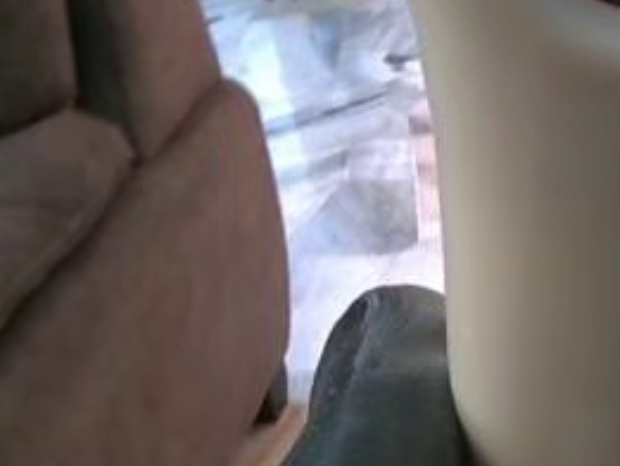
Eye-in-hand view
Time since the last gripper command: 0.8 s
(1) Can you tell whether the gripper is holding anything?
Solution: No, it isn't clear from this view whether the gripper is holding anything.
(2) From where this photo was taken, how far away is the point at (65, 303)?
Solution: The point at (65, 303) sits about 83.9 centimetres away.
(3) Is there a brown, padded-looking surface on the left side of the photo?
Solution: Yes, a brown, padded-looking surface fills the left side.
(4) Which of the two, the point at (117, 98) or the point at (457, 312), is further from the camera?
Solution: The point at (117, 98) is further.
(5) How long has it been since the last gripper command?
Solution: It has been 0.8 s since the last gripper command.
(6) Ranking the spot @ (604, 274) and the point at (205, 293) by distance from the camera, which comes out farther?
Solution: The point at (205, 293) lies farther out.
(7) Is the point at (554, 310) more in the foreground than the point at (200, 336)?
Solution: Yes.
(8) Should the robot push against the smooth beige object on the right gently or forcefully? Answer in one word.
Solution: Gently
